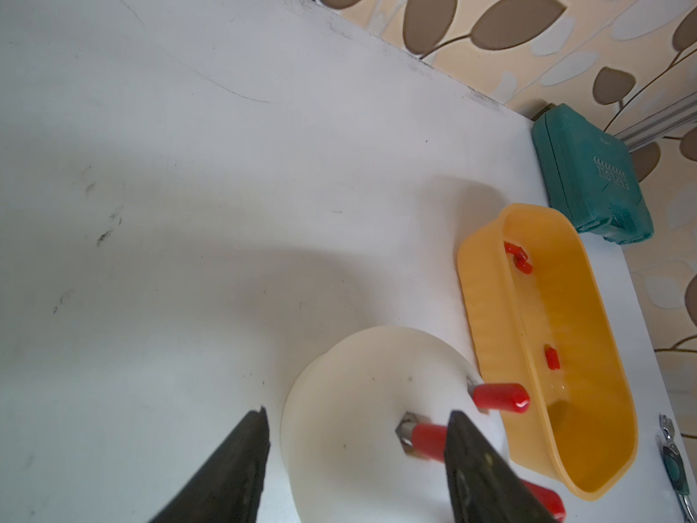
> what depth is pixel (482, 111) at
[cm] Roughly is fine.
44 cm
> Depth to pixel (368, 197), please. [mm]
285 mm
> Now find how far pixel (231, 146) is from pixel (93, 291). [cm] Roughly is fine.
13 cm
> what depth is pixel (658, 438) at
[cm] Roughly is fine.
44 cm
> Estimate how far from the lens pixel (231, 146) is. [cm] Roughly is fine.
23 cm
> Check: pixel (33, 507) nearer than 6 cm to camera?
No
